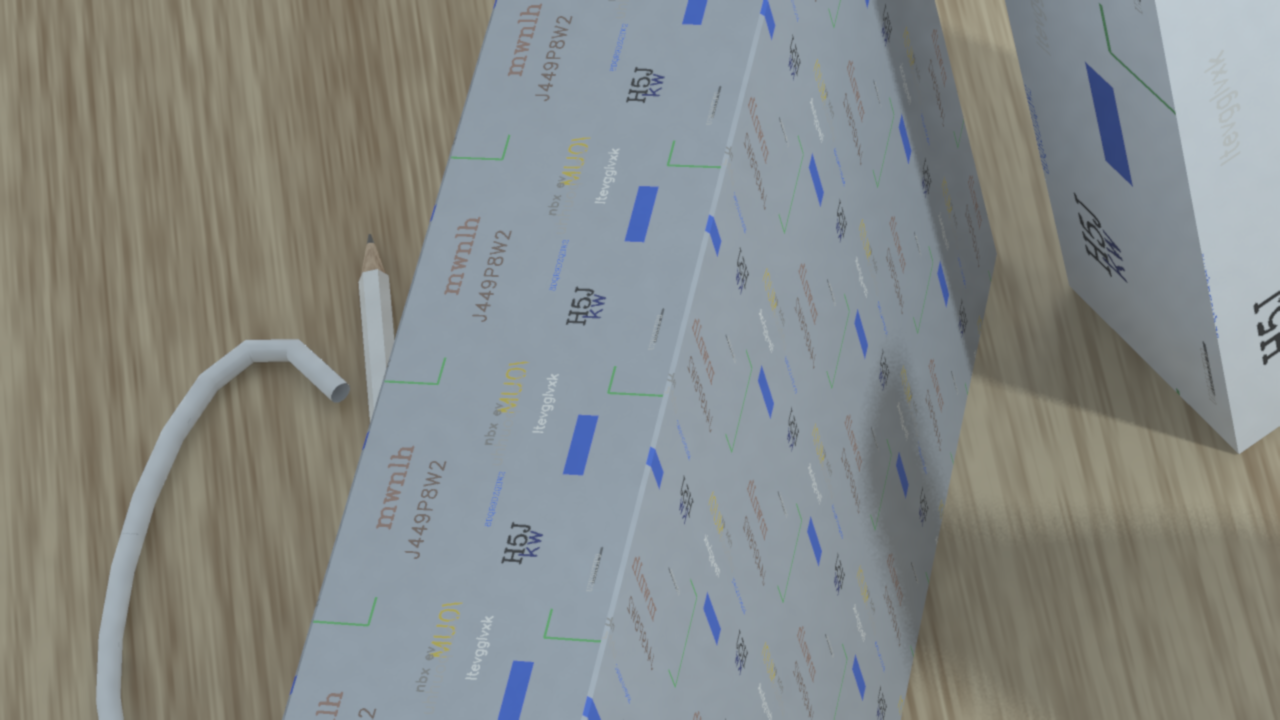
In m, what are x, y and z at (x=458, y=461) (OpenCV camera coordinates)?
(-0.035, 0.019, 0.845)

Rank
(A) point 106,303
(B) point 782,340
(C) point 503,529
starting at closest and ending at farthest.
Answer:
(C) point 503,529, (B) point 782,340, (A) point 106,303

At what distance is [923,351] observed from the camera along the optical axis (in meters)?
1.043

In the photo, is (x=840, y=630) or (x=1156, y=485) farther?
(x=1156, y=485)

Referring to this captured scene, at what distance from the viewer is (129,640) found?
3.612 feet

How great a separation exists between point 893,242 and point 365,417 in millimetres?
178

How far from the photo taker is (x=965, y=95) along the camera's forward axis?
1148 mm

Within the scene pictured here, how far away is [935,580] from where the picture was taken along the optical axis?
1.060m

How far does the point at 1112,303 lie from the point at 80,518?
0.877ft

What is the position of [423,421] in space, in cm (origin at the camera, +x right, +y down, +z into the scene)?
(-4.2, 1.2, 85.2)

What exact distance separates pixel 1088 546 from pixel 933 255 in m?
0.079

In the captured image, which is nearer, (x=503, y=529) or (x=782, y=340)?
(x=503, y=529)

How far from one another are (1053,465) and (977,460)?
0.019m

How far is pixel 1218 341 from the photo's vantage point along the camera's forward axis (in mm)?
1026

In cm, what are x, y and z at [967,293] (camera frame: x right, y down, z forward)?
(8.0, -1.6, 108.4)

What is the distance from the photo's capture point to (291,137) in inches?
46.81

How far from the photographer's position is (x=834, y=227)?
958 millimetres

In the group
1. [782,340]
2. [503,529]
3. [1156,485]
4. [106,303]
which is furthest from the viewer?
[106,303]

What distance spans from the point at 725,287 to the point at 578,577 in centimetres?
8.3

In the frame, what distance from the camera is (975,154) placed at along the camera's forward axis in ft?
3.724

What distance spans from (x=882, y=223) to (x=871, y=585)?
8.2 centimetres

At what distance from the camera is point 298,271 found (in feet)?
3.807

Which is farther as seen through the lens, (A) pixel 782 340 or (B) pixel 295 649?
(B) pixel 295 649
